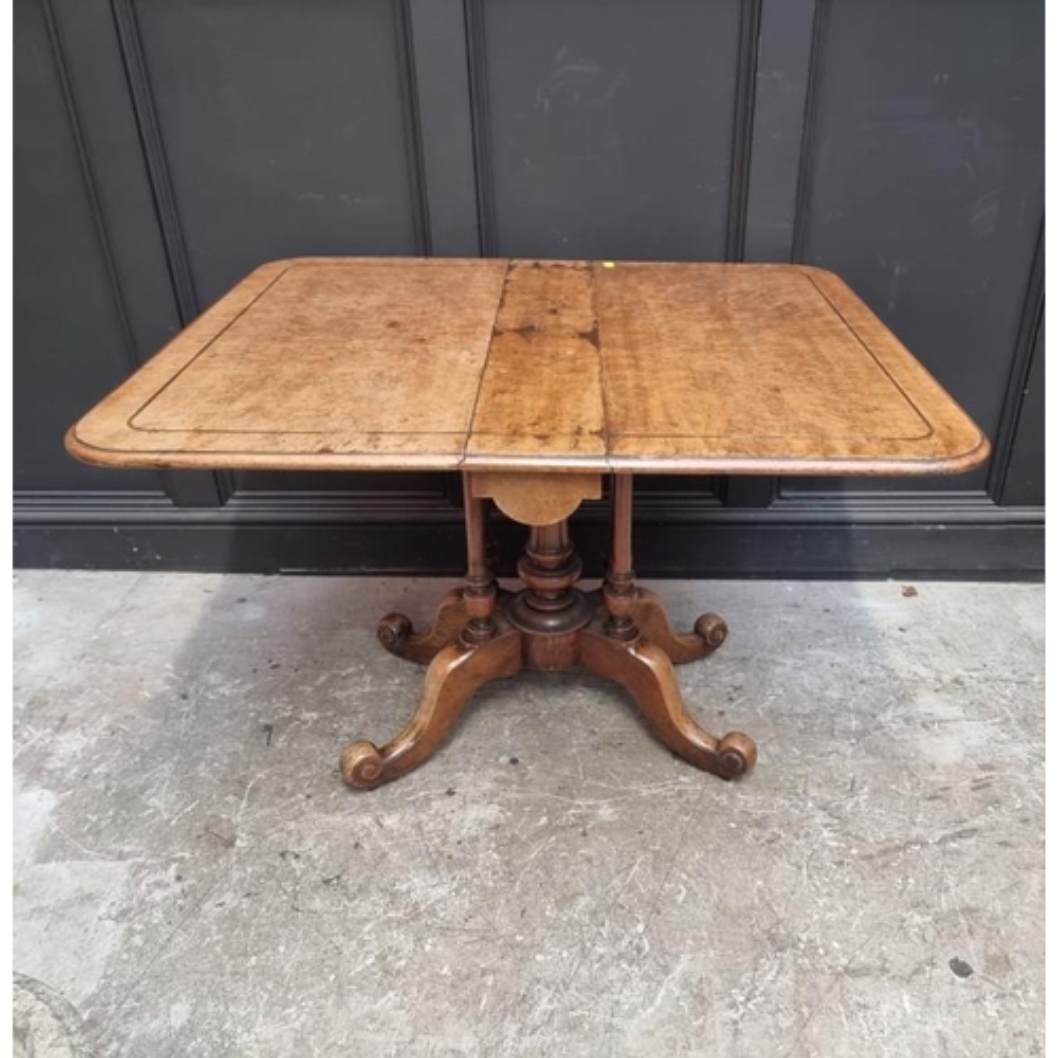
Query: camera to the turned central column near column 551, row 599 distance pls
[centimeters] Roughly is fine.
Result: 197 cm
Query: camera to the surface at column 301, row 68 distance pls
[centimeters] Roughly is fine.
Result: 201 cm
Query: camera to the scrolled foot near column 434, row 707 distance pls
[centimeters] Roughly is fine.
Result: 191 cm
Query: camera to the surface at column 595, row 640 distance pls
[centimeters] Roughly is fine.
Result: 196 cm
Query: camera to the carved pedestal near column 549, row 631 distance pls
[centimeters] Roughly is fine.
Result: 195 cm
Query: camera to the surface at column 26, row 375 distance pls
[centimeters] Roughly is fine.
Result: 227 cm
